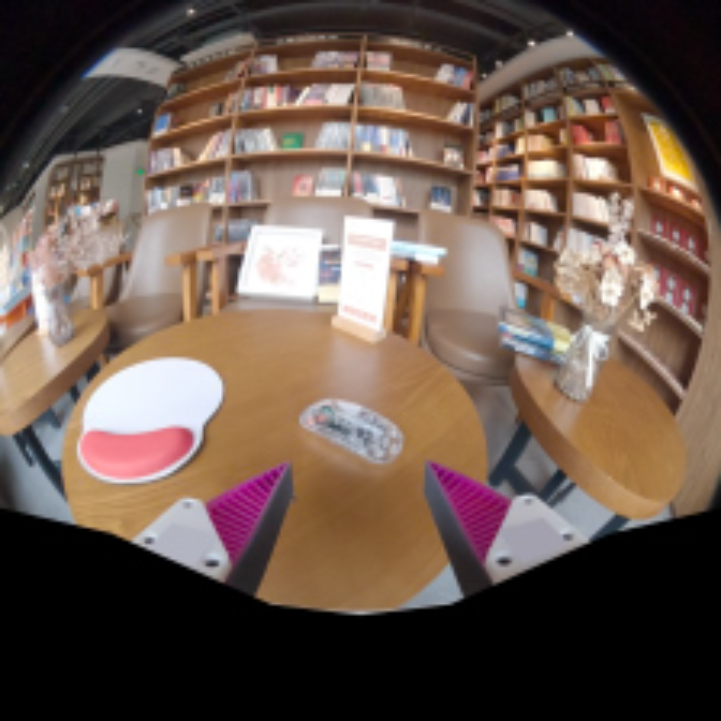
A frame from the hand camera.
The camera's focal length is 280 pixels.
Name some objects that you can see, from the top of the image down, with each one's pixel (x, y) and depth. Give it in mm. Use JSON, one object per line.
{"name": "book", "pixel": [291, 140], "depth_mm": 1612}
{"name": "book", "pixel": [452, 156], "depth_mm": 1594}
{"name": "book", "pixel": [304, 185], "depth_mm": 1855}
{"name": "book", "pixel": [439, 197], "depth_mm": 1814}
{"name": "brown leather chair", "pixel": [326, 214], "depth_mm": 1051}
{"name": "white sign with wooden base", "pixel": [365, 252], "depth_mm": 477}
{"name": "book", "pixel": [329, 255], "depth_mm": 1023}
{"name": "white framed picture", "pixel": [281, 262], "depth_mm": 1011}
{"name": "brown leather chair", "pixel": [149, 300], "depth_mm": 918}
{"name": "brown leather chair", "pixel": [461, 304], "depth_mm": 1112}
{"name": "book", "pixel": [516, 323], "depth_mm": 581}
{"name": "glass vase", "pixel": [590, 346], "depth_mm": 361}
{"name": "white and red mouse pad", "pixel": [149, 420], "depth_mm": 267}
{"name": "round wooden side table", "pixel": [355, 535], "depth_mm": 202}

